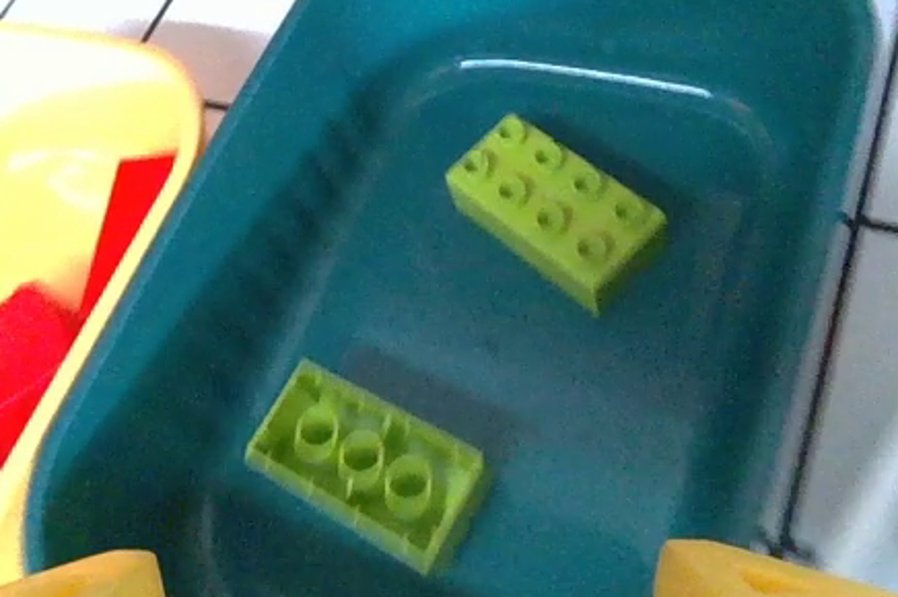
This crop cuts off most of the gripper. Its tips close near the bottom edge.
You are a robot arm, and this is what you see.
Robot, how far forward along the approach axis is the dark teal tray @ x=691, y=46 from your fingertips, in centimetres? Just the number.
19.6

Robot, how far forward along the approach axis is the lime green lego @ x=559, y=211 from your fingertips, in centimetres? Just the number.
16.0

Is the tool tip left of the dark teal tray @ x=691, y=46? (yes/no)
Yes.

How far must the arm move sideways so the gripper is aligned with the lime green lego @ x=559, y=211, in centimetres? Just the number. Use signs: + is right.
4.9

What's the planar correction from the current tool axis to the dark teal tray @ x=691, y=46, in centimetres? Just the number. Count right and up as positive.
[9.3, 2.7]

